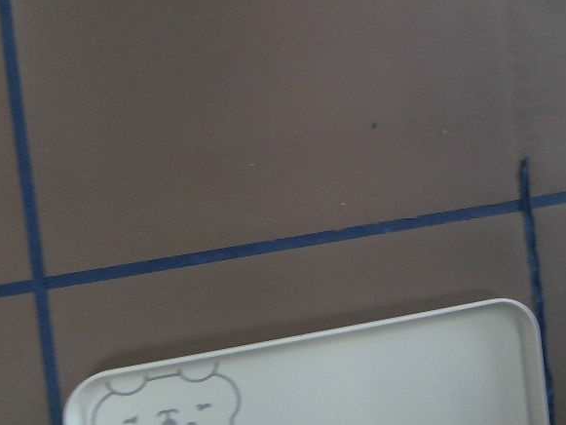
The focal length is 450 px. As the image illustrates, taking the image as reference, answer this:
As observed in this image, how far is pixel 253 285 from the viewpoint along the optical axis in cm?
36.7

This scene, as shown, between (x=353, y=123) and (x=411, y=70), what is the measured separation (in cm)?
6.8

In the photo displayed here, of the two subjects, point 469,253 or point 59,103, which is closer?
point 59,103

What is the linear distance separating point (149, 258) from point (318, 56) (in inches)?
8.41

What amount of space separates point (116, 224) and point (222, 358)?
135mm

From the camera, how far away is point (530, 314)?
37.3 cm

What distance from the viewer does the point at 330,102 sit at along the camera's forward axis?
37.5 centimetres

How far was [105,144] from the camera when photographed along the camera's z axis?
0.360 meters

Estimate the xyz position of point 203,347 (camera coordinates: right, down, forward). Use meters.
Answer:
(-0.064, 0.108, 0.362)

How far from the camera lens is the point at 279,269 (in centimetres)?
36.9

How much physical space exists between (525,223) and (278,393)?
0.254 metres

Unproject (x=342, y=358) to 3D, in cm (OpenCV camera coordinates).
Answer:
(4.9, 11.9, 36.8)

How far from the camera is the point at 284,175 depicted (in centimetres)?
37.1

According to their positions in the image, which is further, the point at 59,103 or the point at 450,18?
the point at 450,18

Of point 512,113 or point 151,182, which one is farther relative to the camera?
point 512,113

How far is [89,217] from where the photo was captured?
35.8cm

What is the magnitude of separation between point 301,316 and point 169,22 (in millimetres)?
258

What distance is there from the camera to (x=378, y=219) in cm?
37.6

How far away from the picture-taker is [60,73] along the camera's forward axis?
0.358 m

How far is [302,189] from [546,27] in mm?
257

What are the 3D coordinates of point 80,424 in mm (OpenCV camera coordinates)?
(-155, 163, 348)
